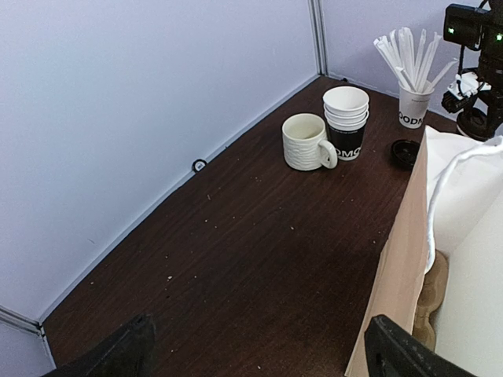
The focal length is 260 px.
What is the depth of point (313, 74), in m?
0.835
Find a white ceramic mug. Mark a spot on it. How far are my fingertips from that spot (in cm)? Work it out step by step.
Where the fingertips would meet: pixel (261, 333), depth ≈ 9.3 cm
White ceramic mug: pixel (302, 141), depth ≈ 50.1 cm
Ahead = object depth - fingertip depth = 50.1 - 9.3 = 40.8 cm
Right of the fingertips ≈ 8.6 cm
Down from the fingertips ≈ -15.9 cm
Distance = √(ahead² + right² + down²) = √(40.8² + 8.6² + (-15.9)²) = 44.6 cm
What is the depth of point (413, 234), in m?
0.179
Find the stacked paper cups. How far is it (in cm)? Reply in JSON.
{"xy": [346, 118], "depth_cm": 45.3}
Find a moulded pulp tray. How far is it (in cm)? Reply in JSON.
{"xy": [431, 302], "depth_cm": 29.9}
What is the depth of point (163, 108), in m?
0.531
